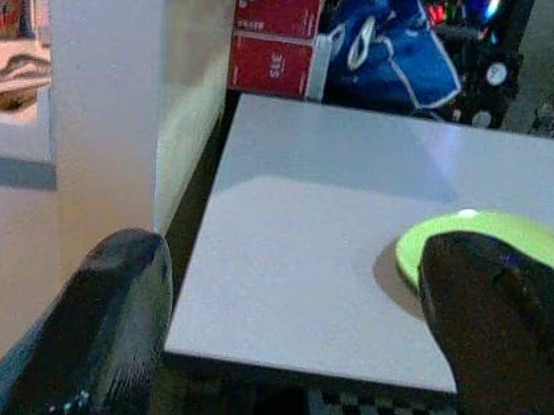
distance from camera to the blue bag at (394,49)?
Around 104.4 cm.
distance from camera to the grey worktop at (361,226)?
Around 54.7 cm.
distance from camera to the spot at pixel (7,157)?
Around 47.2 cm.
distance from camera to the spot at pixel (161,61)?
Around 43.2 cm.
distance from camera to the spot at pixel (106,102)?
Around 44.5 cm.
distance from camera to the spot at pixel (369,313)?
Around 41.6 cm.
